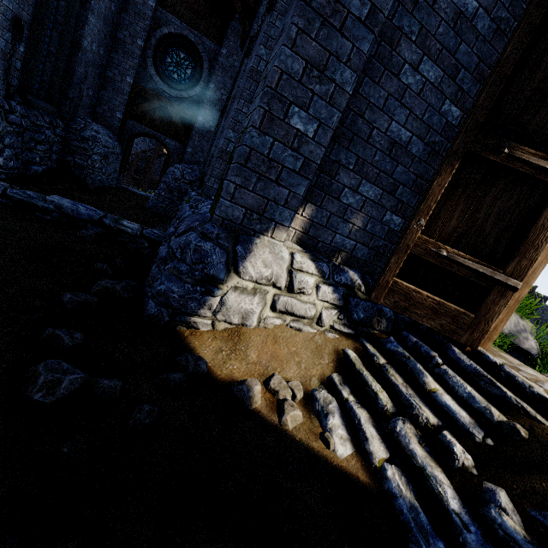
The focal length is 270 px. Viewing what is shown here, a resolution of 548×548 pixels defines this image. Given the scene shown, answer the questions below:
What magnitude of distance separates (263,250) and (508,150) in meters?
2.77

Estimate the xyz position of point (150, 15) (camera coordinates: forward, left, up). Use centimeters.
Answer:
(1112, 502, 1048)

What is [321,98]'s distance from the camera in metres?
2.75

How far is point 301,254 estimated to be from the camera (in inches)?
134

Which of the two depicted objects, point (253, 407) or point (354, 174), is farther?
point (354, 174)

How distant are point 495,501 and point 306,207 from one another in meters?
3.07

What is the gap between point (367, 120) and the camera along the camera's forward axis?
325cm

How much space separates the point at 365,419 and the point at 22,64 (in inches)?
409

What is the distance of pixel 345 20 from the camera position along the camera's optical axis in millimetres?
2582

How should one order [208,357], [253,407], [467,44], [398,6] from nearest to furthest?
1. [253,407]
2. [208,357]
3. [398,6]
4. [467,44]

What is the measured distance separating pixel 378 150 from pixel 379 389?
2.79 m

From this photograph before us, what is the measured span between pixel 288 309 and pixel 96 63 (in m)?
13.2

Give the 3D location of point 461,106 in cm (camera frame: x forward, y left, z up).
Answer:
(353, -241, 216)

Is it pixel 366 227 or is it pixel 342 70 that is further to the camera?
pixel 366 227

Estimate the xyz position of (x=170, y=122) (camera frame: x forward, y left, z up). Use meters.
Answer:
(12.73, 4.80, 7.06)

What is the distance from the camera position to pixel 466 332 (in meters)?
3.17

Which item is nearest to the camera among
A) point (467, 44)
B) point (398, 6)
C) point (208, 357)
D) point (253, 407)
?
point (253, 407)

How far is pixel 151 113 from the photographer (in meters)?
12.4

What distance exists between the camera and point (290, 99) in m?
2.68

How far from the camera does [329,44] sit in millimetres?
2611

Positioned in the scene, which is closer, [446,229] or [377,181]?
[446,229]

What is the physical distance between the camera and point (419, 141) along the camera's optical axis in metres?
3.54

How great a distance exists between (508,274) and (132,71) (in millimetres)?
14792
